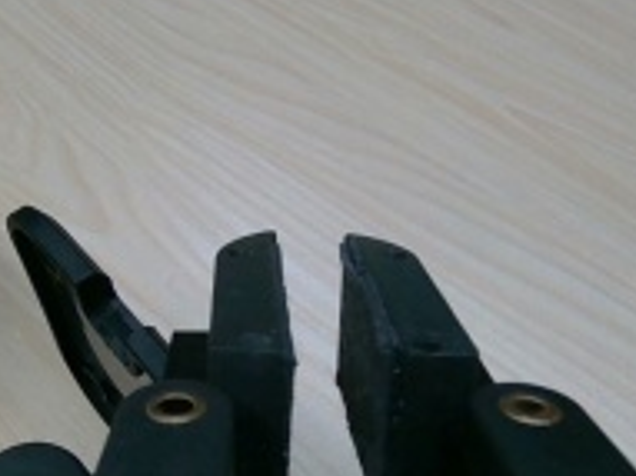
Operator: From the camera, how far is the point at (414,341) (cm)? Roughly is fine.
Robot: 8cm
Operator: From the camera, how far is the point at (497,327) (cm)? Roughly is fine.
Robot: 30cm
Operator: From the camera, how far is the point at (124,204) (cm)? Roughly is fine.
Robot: 33cm
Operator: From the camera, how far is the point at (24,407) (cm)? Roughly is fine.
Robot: 27cm
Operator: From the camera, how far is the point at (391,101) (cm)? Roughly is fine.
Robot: 38cm
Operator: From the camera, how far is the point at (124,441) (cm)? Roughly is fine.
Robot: 6cm
